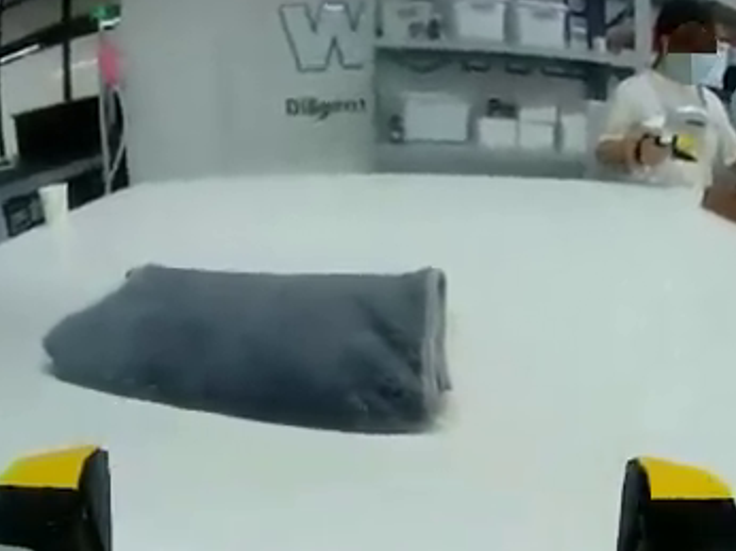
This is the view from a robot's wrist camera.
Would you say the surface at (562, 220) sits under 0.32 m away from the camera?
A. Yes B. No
B
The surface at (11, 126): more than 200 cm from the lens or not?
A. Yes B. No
A
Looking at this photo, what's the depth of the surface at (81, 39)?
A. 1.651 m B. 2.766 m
B
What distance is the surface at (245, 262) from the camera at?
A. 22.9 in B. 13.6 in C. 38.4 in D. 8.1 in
A
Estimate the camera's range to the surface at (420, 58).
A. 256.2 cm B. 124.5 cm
A
